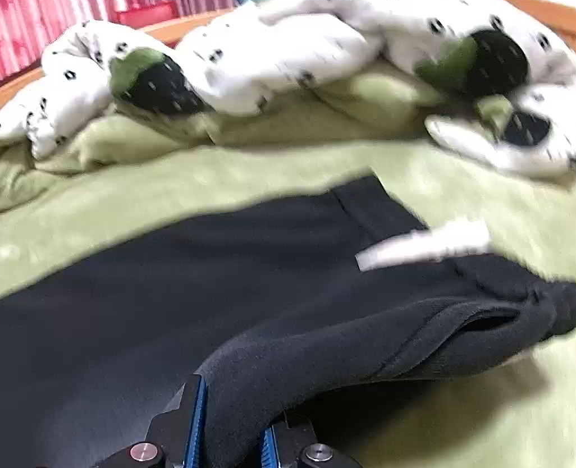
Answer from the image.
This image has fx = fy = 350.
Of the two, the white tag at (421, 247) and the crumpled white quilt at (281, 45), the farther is the crumpled white quilt.
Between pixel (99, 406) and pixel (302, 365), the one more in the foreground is pixel (302, 365).
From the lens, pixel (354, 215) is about 31.3 centimeters away.
